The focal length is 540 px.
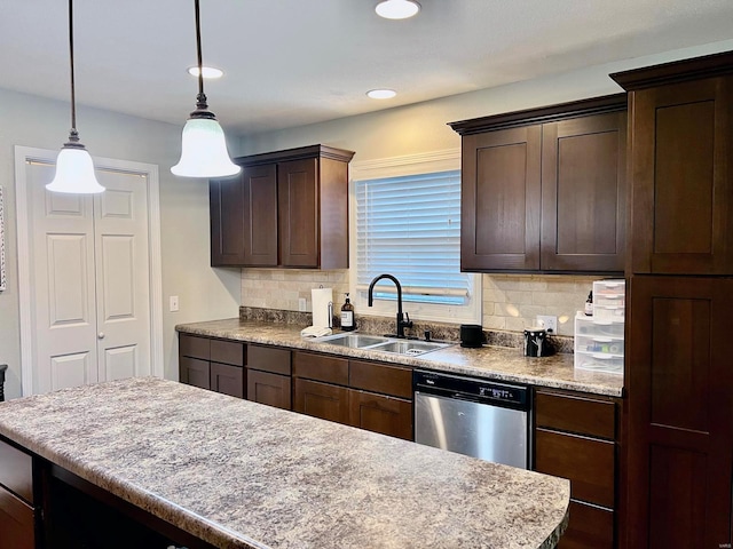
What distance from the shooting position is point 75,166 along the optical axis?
2.01m

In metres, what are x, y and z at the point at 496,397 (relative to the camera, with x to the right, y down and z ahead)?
(0.62, 0.59, 2.58)

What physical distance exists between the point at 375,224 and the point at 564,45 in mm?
1745

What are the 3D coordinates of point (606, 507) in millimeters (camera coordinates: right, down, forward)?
(1032, 1002, 2307)

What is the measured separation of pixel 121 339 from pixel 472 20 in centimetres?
315

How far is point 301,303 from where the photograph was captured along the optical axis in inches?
168

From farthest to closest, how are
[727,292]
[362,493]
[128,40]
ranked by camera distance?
1. [128,40]
2. [727,292]
3. [362,493]

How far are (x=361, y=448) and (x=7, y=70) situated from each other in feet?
9.19

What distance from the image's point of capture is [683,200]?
211cm

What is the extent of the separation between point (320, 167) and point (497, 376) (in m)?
1.94

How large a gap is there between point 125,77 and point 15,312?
1593 mm

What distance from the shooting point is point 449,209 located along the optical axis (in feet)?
11.4

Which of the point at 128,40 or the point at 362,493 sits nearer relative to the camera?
the point at 362,493

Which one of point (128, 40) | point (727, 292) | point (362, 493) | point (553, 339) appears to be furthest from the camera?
point (553, 339)

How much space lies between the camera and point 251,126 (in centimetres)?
422

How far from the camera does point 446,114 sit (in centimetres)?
344

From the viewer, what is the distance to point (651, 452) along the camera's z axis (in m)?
2.20

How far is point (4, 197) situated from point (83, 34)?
1.37m

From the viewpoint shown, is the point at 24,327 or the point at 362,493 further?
the point at 24,327

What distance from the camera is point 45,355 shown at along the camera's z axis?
11.3ft

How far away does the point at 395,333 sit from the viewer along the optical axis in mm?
3693

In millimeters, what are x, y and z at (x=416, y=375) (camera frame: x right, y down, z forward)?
(266, 542, 2867)

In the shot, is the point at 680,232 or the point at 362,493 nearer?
the point at 362,493
